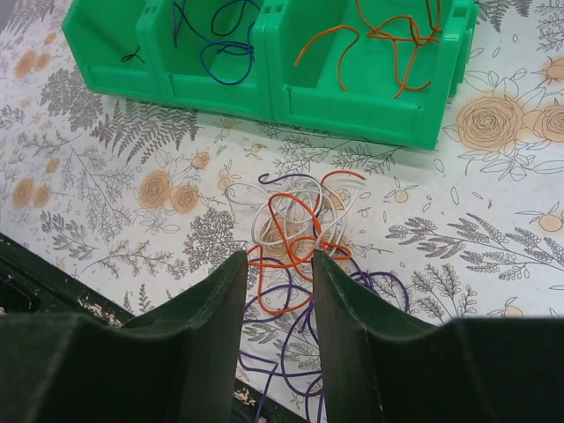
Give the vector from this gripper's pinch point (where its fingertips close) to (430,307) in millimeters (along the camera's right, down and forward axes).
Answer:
(97, 41, 73)

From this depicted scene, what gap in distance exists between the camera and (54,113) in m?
0.45

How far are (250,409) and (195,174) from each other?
0.669 feet

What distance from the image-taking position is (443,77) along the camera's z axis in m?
0.19

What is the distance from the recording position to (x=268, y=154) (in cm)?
30.0

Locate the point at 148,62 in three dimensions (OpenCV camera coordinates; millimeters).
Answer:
(-117, -134, 301)

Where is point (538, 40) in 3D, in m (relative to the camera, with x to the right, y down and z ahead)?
(0.178, -0.121, 0.238)

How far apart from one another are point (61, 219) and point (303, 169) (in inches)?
11.32

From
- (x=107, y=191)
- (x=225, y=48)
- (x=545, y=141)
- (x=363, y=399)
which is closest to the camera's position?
(x=363, y=399)

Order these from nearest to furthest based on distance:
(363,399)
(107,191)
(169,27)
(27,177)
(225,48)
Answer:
(363,399)
(169,27)
(225,48)
(107,191)
(27,177)

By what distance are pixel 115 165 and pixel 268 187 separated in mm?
190

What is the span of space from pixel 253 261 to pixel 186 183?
0.11 metres

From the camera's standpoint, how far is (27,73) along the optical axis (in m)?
0.50

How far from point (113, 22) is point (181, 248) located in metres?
0.26

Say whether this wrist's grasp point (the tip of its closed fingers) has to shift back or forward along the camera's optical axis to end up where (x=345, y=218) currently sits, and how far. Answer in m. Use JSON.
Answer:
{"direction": "forward", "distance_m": 0.110}

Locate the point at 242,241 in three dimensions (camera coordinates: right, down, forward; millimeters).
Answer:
(-33, 22, 288)

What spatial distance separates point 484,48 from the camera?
251 millimetres

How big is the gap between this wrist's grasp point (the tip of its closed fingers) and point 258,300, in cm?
12.5

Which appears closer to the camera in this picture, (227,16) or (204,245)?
(204,245)

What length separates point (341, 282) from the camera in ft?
0.35

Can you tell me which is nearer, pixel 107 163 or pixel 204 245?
pixel 204 245

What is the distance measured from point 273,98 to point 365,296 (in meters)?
0.20

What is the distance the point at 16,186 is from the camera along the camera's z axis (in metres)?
0.44

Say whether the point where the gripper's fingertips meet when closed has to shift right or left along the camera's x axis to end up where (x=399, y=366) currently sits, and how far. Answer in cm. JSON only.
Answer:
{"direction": "right", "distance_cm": 1.8}

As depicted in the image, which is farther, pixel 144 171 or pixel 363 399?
pixel 144 171

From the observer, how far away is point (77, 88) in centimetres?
43.9

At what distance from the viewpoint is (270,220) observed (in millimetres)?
282
